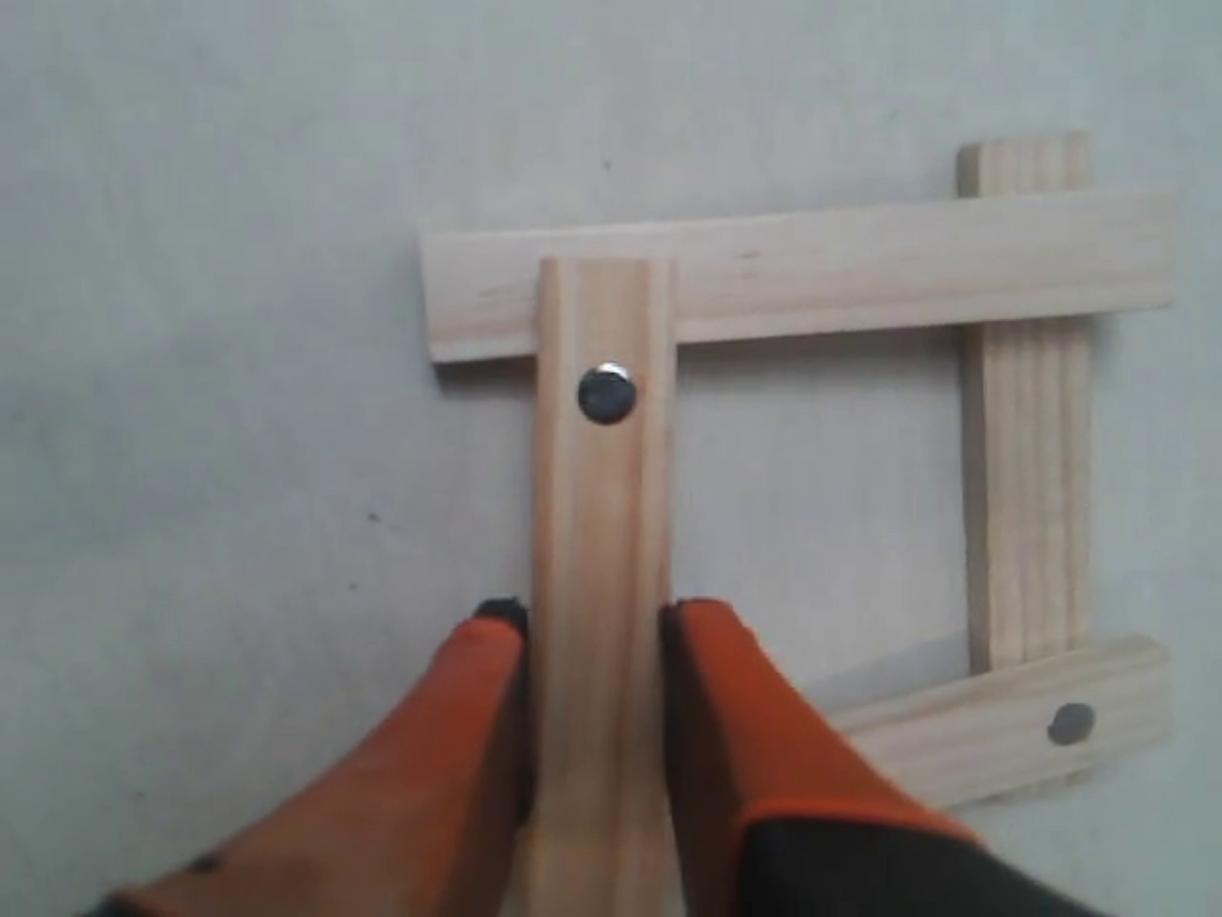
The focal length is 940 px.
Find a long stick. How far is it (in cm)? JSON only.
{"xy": [821, 268], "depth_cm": 12.9}
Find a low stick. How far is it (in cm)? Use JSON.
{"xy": [1012, 723], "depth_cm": 15.3}
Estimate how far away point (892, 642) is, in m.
0.16
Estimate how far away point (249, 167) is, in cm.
12.5
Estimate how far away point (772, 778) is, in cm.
7.8
